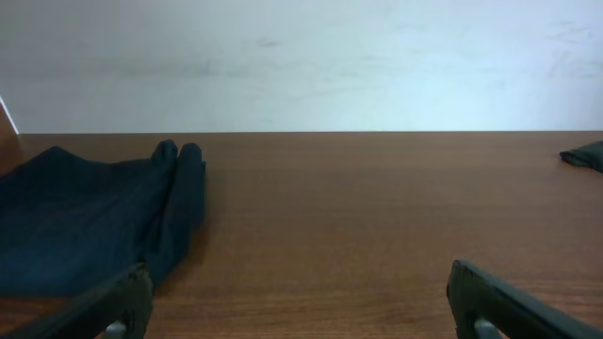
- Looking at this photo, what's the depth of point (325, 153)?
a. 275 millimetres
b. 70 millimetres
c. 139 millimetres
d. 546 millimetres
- d
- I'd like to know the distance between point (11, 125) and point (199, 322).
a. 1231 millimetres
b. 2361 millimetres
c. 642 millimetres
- c
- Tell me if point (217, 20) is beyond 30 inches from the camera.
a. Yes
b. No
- b
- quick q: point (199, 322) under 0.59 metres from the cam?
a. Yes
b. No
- a
